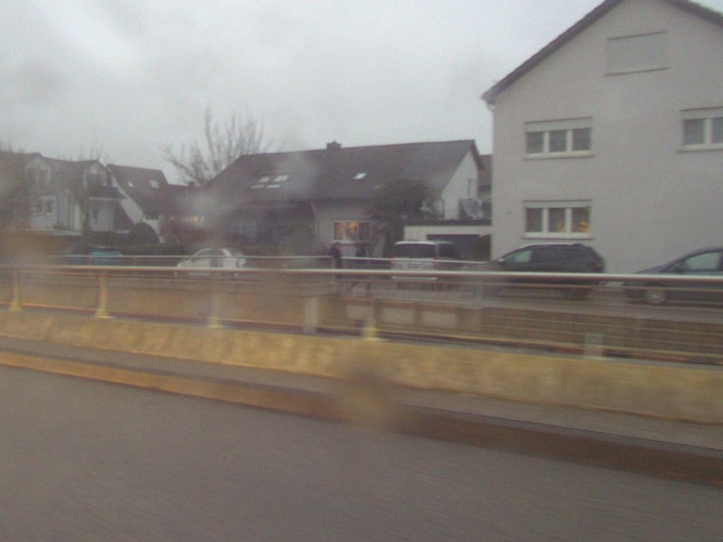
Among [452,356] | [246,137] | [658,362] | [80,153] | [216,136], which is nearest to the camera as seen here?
[658,362]

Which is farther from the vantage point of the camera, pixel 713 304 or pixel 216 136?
pixel 216 136

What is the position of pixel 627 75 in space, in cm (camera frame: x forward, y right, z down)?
(2380, 872, -638)

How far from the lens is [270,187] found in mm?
20552

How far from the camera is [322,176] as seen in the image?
42.5 meters

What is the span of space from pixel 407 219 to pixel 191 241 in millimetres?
10897

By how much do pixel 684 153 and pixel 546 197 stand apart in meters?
4.30

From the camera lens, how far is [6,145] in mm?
44246

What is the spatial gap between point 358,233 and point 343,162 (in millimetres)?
6434

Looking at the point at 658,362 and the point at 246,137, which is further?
the point at 246,137

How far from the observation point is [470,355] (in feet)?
49.0

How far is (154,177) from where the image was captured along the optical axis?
76472mm

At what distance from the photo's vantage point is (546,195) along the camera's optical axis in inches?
984

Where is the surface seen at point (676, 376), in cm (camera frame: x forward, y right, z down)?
(1314, 549, 179)

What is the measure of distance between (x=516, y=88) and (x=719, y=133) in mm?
6376

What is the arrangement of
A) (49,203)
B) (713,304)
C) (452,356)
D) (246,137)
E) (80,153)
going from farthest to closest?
(49,203) → (80,153) → (246,137) → (452,356) → (713,304)

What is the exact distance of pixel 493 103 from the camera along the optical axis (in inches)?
1004

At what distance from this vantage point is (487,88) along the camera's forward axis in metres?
25.0

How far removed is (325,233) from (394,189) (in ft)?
23.6

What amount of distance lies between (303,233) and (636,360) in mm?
27079

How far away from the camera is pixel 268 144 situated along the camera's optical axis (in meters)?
20.0

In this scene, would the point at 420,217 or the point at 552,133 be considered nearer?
the point at 552,133

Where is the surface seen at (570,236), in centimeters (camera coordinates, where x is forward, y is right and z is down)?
(2478, 712, -120)
